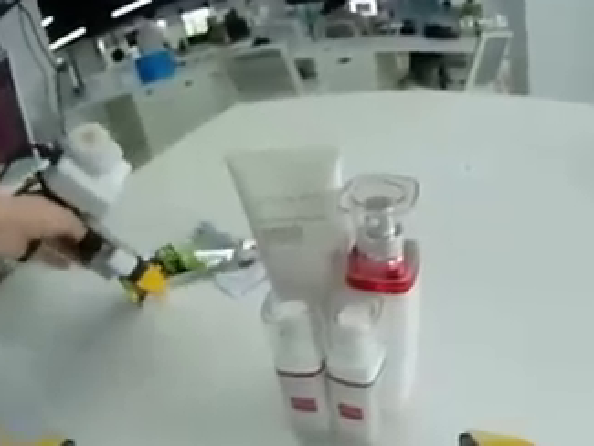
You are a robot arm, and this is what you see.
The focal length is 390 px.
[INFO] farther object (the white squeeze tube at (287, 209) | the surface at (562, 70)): surface at (562, 70)
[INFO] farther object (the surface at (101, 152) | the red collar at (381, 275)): surface at (101, 152)
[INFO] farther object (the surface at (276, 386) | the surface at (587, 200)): surface at (587, 200)
